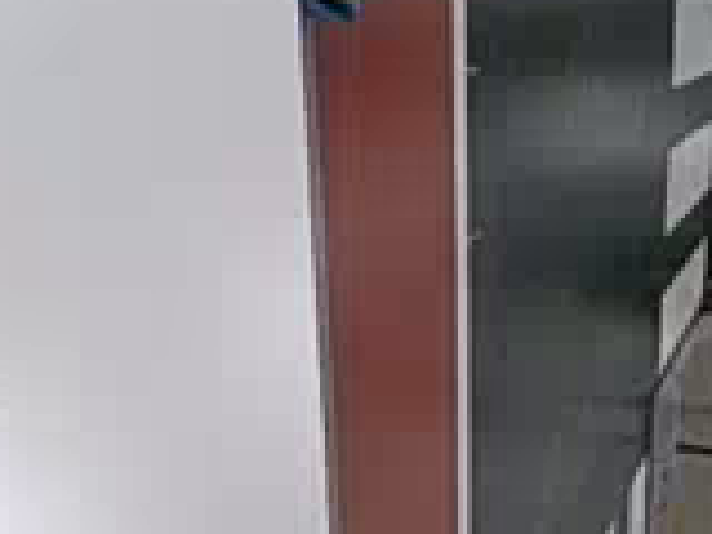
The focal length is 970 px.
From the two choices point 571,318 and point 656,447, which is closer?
point 571,318

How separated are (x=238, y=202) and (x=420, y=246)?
237.9 cm

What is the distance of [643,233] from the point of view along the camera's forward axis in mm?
5708

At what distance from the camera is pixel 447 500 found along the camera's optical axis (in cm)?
315.9

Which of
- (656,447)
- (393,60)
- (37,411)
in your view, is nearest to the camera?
(37,411)

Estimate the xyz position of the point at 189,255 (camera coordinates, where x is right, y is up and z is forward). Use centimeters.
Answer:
(-6.9, 0.4, 39.2)

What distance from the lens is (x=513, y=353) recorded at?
3.680 m

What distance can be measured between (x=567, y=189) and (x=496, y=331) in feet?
3.198

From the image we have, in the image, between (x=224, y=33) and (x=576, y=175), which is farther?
(x=576, y=175)

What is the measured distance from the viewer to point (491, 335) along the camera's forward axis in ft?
11.211

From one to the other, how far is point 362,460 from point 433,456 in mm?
521

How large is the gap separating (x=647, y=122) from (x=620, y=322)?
1139mm

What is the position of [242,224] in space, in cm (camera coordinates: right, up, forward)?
(-5.1, 1.8, 42.4)

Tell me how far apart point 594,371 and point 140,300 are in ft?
15.516

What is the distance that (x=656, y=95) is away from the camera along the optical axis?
18.790 feet

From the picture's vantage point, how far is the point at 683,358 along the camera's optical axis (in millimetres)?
7162

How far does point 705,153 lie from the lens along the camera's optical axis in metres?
7.678

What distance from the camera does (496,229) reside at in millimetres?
3390

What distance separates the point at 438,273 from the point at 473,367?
0.485m

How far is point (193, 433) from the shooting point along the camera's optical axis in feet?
1.320

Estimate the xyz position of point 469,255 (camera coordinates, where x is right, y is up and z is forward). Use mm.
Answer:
(352, 31, 3170)

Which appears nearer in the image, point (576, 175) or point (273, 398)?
point (273, 398)

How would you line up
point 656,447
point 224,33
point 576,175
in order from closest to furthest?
point 224,33, point 576,175, point 656,447
